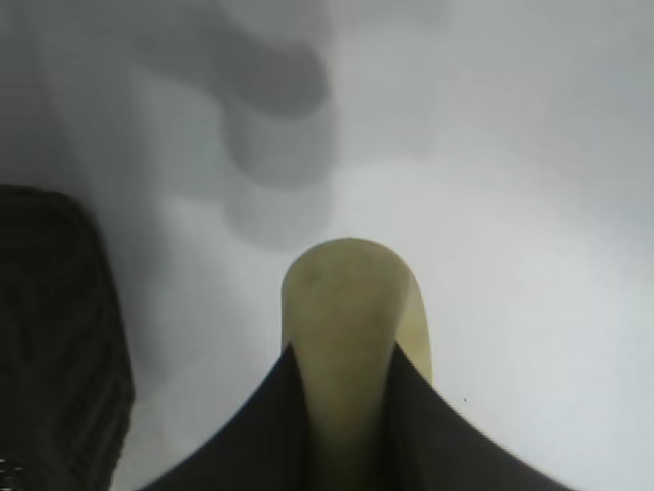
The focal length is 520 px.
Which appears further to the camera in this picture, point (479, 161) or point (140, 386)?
point (140, 386)

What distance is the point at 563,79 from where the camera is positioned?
8.38 inches

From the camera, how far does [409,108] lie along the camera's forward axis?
0.224 meters

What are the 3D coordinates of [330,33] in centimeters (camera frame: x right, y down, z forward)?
(0.0, -8.4, 22.0)

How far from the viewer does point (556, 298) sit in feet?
0.773

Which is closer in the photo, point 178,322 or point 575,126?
point 575,126

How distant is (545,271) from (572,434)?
8.1 centimetres

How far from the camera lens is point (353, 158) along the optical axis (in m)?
0.233

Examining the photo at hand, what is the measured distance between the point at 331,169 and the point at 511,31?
0.092 meters

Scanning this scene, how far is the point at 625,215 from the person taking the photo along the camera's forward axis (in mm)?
222

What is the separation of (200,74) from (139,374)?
0.515 feet

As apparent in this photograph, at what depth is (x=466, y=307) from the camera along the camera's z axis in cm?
24.2

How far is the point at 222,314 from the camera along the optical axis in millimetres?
262

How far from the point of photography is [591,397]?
24.3cm

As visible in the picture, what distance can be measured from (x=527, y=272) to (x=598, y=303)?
3.3 cm

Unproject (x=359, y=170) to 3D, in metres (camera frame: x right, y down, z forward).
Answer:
(0.013, -0.029, 0.234)

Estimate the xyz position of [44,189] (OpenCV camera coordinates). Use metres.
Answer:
(-0.139, -0.021, 0.256)

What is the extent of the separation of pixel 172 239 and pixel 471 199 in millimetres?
142

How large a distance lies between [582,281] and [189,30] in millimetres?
204

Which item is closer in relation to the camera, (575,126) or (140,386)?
(575,126)

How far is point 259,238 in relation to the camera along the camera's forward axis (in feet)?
0.819
